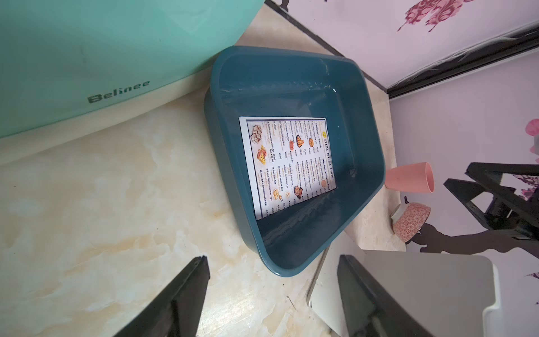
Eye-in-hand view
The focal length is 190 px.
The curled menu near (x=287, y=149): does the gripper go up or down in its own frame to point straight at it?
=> down
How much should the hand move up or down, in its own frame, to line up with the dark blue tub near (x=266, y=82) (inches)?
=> up 2.3
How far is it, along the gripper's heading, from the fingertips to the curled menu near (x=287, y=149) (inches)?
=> 9.1
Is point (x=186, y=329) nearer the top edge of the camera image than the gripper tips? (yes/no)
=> no
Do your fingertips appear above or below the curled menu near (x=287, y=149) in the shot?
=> below
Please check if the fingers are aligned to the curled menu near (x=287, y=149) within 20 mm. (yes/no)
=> no
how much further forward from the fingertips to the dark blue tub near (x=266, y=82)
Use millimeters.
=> 244
